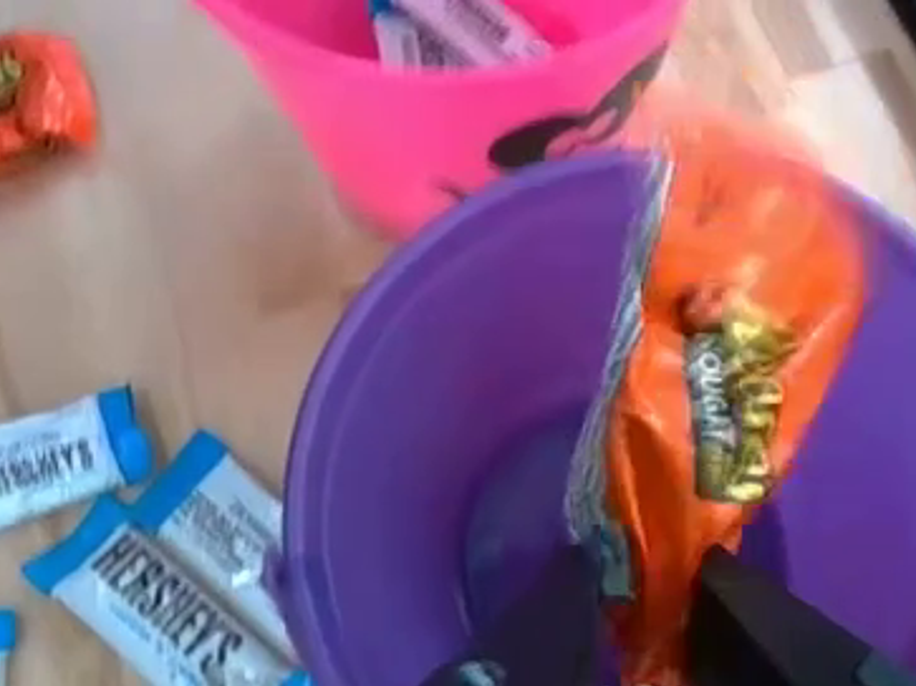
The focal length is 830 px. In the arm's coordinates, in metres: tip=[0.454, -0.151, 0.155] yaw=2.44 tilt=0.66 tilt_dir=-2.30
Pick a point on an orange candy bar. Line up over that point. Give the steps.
Orange candy bar: pixel (1, 109)
Spot straight below the gripper: (654, 591)
Error right in the picture ≈ -0.200 m
Error up in the picture ≈ 0.176 m
Picture right, in the arm's axes = (cos(yaw), sin(yaw)) = (cos(2.44), sin(2.44)) = (-0.764, 0.645)
Picture up, in the arm's axes = (-sin(yaw), cos(yaw)) = (-0.645, -0.764)
Move = error right × picture right + error up × picture up = -0.200 × (-0.764, 0.645) + 0.176 × (-0.645, -0.764) = (0.039, -0.263) m
New position = tip + move = (0.454, -0.151) + (0.039, -0.263) = (0.493, -0.414) m
Length of the move = √(0.039² + (-0.263)²) = 0.266 m
Lined up before moving (within 0.02 m)? 0.266 ≥ 0.02, so no
